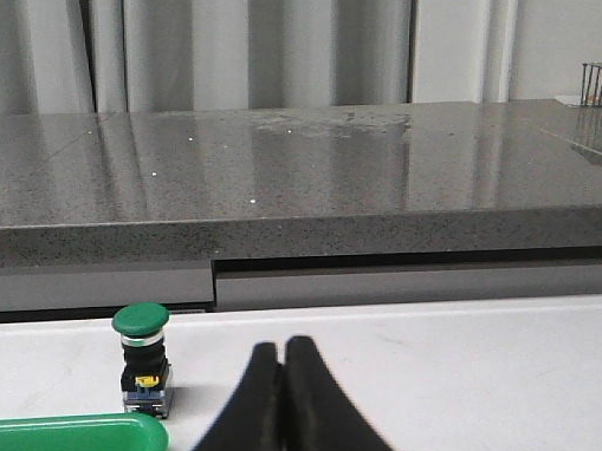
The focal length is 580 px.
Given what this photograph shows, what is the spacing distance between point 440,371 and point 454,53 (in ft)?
2.486

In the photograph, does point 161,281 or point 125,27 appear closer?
point 161,281

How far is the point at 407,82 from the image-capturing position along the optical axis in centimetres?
111.2

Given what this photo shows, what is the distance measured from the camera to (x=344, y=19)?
1061 millimetres

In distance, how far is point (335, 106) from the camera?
43.49 inches

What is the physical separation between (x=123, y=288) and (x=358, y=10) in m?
0.745

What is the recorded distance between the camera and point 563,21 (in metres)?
1.065

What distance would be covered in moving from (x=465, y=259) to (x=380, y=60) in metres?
0.629

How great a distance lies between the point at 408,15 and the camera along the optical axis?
1.057 meters

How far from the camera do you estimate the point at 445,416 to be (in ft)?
1.372

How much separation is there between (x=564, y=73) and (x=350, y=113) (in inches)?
16.19

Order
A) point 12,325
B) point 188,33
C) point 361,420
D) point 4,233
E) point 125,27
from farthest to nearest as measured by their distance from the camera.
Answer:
1. point 188,33
2. point 125,27
3. point 12,325
4. point 4,233
5. point 361,420

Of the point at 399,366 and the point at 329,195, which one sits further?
the point at 329,195

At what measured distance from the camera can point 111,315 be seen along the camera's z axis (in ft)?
1.835

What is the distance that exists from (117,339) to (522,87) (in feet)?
2.945

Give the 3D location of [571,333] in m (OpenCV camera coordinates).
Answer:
(0.236, 0.095, 0.523)

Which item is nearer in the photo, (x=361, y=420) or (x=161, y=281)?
(x=361, y=420)

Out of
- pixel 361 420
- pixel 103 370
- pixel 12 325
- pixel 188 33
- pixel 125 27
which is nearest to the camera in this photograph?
pixel 361 420

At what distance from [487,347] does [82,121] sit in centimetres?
78.2

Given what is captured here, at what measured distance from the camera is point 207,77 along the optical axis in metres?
1.118

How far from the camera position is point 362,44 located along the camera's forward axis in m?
1.097

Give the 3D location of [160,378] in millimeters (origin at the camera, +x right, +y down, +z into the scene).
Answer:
(-98, 106, 403)

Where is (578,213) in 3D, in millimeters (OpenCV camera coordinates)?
(251, -11, 543)
